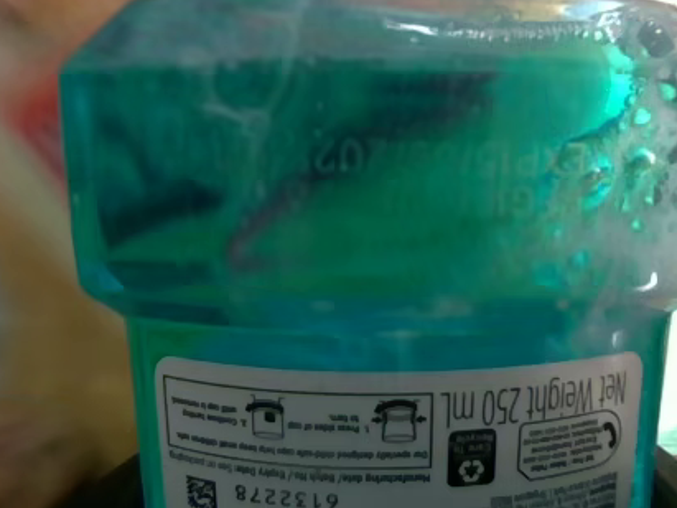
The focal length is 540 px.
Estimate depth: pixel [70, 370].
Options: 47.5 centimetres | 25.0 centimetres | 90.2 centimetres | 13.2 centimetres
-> 13.2 centimetres
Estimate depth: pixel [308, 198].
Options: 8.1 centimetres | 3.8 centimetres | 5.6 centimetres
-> 5.6 centimetres
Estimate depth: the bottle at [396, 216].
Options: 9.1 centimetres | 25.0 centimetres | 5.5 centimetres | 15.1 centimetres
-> 5.5 centimetres
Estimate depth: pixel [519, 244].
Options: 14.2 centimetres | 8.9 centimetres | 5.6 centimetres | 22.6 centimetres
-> 5.6 centimetres
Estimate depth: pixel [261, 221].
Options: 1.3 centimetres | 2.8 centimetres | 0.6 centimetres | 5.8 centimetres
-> 5.8 centimetres
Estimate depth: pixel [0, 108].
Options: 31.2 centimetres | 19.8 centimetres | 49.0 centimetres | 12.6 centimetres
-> 12.6 centimetres
